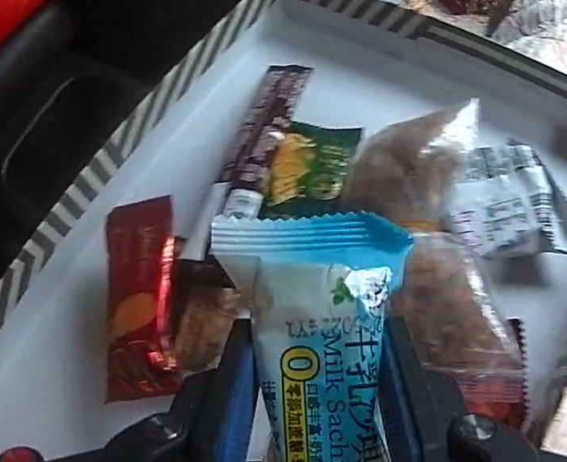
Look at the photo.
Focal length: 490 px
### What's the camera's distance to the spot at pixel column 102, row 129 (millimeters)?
255 millimeters

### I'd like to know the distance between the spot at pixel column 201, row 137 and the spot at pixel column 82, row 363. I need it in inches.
5.2 inches

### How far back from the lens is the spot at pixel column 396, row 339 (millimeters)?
105 millimeters

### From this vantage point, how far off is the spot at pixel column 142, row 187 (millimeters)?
247 millimeters

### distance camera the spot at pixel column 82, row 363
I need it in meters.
0.212 meters

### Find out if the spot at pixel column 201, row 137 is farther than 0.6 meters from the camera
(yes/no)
no

